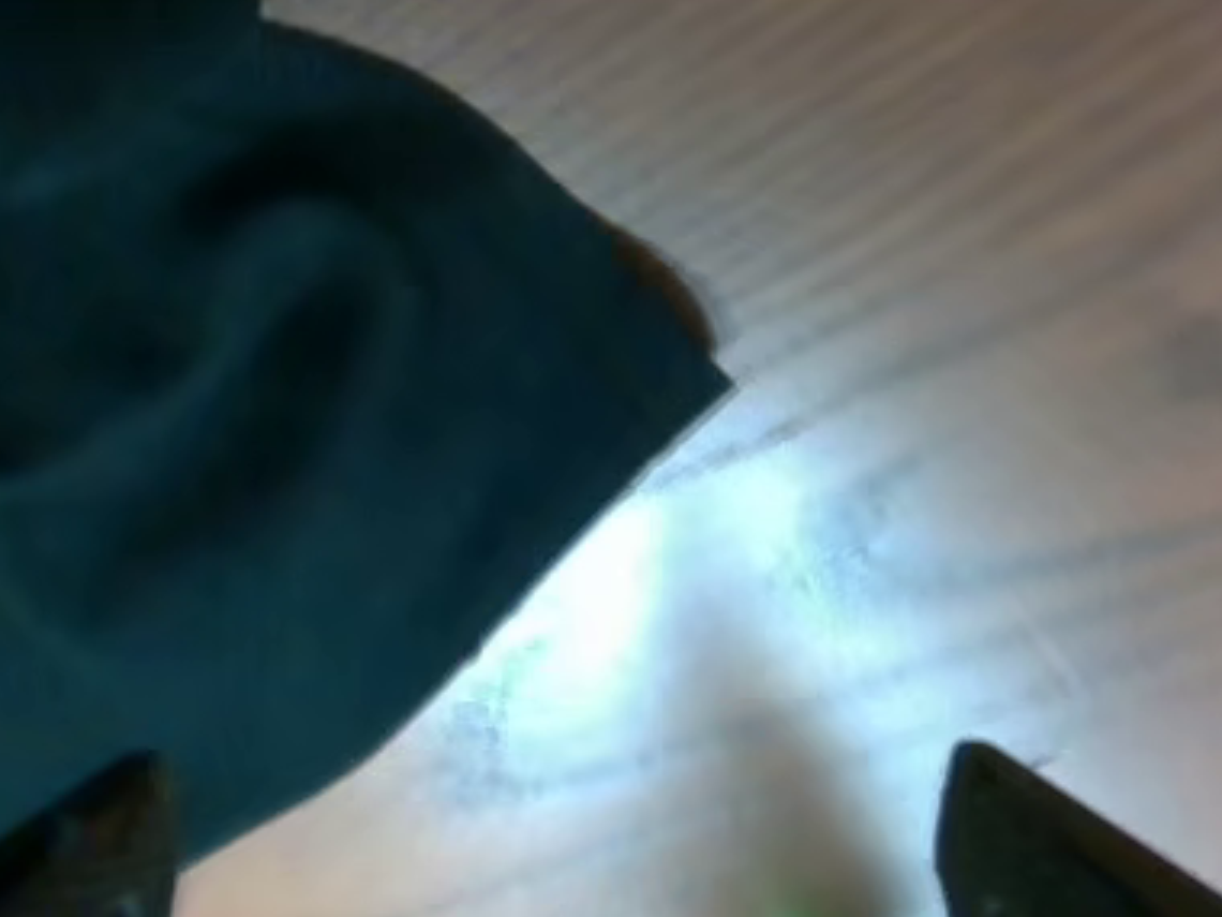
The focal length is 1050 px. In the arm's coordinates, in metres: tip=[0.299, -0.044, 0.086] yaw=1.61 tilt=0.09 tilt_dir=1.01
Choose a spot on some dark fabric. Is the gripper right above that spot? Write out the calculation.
Dark fabric: pixel (104, 371)
Spot straight below the gripper: (510, 385)
Gap right in the picture ≈ -0.067 m
Gap up in the picture ≈ 0.007 m
Picture right, in the arm's axes = (cos(yaw), sin(yaw)) = (cos(1.61), sin(1.61)) = (-0.039, 0.999)
Picture up, in the arm's axes = (-sin(yaw), cos(yaw)) = (-0.999, -0.039)
Move = gap right × picture right + gap up × picture up = -0.067 × (-0.039, 0.999) + 0.007 × (-0.999, -0.039) = (-0.004, -0.067) m
New position = tip + move = (0.299, -0.044) + (-0.004, -0.067) = (0.295, -0.111) m
Distance to move = √((-0.004)² + (-0.067)²) = 0.067 m
Lined up (within 0.02 m)? 0.067 ≥ 0.02, so no
